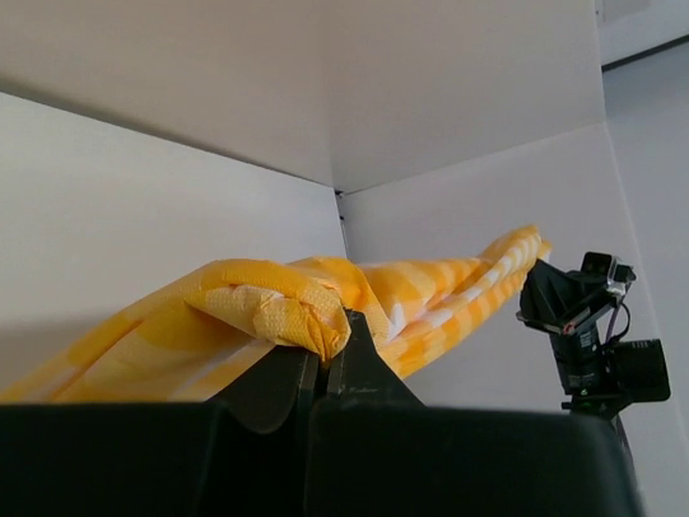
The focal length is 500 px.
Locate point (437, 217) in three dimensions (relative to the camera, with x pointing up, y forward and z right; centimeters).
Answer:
(8.8, 106.8, 19.9)

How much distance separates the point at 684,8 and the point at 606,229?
364 millimetres

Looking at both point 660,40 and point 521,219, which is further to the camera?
point 521,219

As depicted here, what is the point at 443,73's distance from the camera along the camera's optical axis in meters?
0.627

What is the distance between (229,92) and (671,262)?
0.767 metres

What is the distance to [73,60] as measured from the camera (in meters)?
0.480

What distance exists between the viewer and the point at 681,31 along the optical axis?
776 mm

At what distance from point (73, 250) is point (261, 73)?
282 mm

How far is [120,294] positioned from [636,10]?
31.09 inches

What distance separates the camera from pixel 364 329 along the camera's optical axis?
0.401 feet

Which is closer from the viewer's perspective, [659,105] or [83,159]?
[83,159]

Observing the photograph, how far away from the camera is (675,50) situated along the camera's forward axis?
2.766ft

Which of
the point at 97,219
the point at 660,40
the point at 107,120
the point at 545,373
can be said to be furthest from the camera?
the point at 545,373

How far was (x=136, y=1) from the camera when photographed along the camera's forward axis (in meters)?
0.412

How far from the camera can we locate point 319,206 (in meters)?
1.035

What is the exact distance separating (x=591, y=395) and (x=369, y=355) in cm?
59.7

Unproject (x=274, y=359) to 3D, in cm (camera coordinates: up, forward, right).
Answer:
(-2.0, 10.1, -1.4)

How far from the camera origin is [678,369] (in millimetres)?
828

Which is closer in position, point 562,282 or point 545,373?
point 562,282

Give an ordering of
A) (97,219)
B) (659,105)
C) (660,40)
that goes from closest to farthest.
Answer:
(97,219) < (660,40) < (659,105)

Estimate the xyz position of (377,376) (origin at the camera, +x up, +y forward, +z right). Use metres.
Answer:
(-0.022, 0.092, 0.006)

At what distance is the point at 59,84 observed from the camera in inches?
20.44

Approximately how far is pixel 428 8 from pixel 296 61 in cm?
15.1
